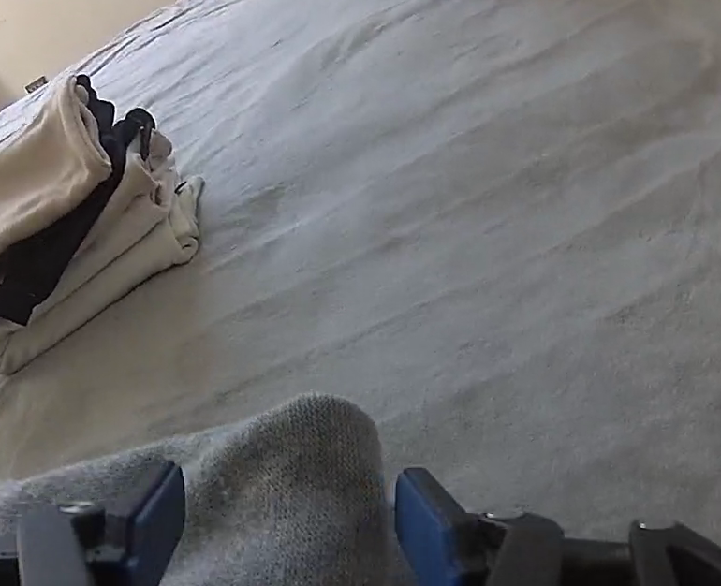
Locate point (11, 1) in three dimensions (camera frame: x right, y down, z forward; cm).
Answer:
(-120.7, -105.2, 209.0)

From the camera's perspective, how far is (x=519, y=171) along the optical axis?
0.355 meters

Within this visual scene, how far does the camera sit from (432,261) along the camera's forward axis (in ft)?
1.078

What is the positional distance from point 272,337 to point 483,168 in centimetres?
14.5

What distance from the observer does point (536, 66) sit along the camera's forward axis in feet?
1.399

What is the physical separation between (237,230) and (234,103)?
0.241 metres

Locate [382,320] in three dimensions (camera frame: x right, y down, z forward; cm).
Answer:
(1.0, 1.2, 31.1)

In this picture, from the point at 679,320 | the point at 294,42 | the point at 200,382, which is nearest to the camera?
the point at 679,320

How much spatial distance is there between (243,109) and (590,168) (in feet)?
1.185

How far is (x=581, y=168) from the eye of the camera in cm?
33.3

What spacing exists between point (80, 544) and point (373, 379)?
0.674 feet

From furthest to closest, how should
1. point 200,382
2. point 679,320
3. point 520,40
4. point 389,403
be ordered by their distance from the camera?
point 520,40, point 200,382, point 389,403, point 679,320

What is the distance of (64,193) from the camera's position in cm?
40.3

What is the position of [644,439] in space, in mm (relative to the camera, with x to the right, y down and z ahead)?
(92, 46, 208)

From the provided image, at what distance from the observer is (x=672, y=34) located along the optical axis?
0.388 m

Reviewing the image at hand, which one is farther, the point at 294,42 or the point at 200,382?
the point at 294,42

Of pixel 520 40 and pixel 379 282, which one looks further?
pixel 520 40

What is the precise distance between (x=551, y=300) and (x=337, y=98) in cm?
30.3

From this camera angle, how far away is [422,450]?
0.245 metres

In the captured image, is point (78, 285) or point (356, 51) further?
point (356, 51)

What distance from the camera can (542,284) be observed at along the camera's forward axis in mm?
286

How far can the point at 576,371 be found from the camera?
0.797 feet

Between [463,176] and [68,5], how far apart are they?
2.292 m
